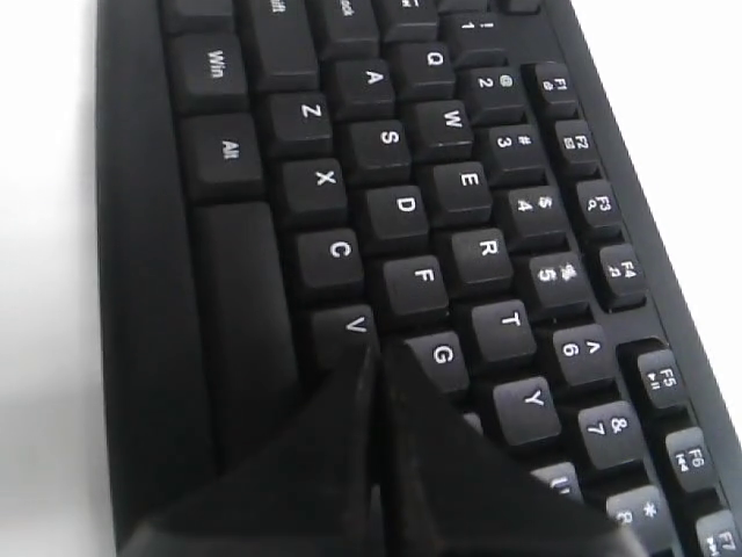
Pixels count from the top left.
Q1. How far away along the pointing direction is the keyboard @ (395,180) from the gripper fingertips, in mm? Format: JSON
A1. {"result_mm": 45}

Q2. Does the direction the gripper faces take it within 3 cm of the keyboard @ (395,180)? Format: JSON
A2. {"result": false}

